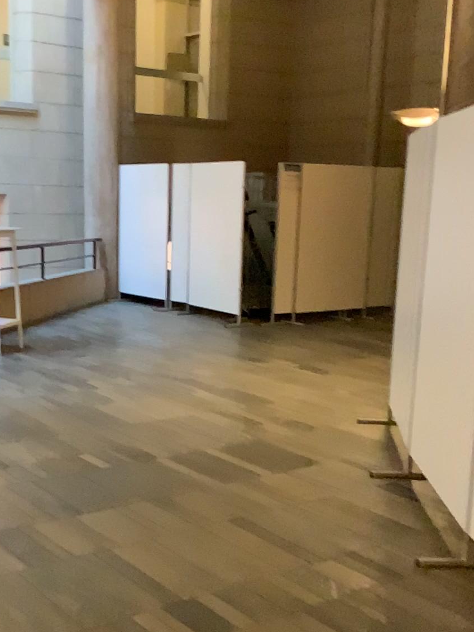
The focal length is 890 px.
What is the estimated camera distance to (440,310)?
4.32 meters

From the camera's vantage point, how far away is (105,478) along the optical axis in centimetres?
469

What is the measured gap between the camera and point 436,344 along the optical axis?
440 centimetres

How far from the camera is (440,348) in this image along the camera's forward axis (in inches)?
169

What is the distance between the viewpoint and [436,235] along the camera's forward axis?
4495mm

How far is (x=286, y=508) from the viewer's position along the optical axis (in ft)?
14.4

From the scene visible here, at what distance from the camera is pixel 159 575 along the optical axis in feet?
11.6

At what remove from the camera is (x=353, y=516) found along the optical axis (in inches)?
170
